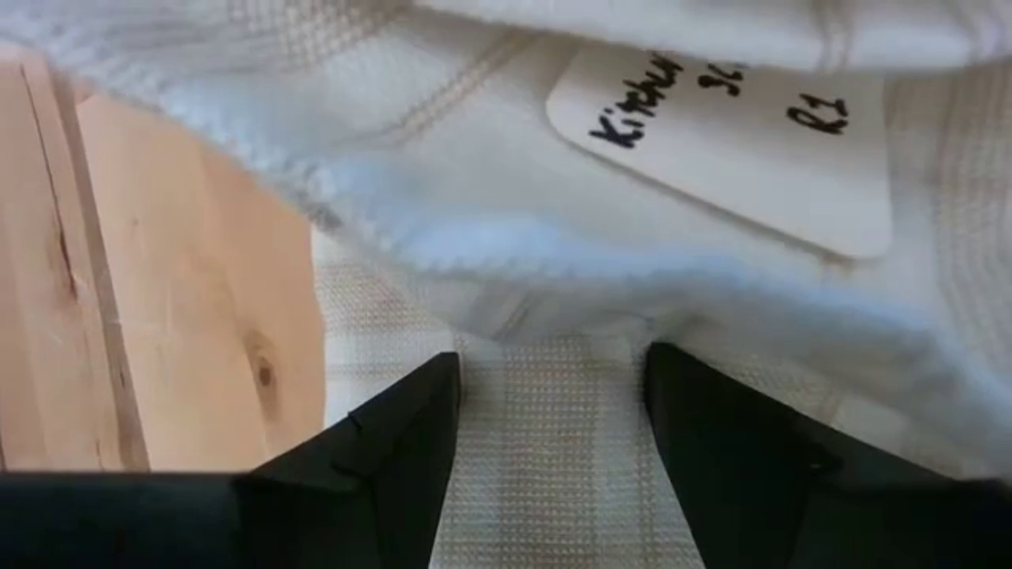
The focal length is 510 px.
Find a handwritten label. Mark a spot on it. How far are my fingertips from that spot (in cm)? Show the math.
Where the fingertips would meet: at (557, 379), depth ≈ 11.0 cm
Handwritten label: at (720, 143), depth ≈ 11.0 cm
Ahead = object depth - fingertip depth = 11.0 - 11.0 = 0.0 cm
Right of the fingertips ≈ 3.5 cm
Down from the fingertips ≈ -5.1 cm
Distance = √(ahead² + right² + down²) = √(0.0² + 3.5² + (-5.1)²) = 6.2 cm
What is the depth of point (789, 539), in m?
0.062
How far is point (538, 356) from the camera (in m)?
0.111
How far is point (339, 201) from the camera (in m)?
0.114
